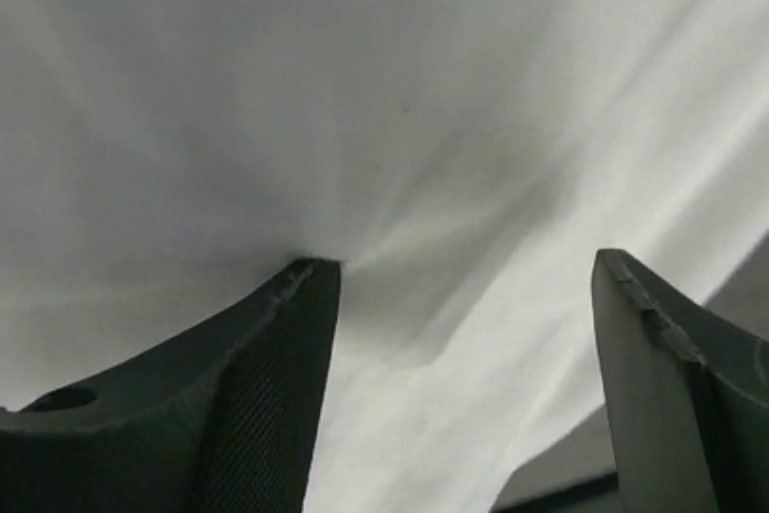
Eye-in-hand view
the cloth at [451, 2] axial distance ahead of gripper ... 0.02 meters.
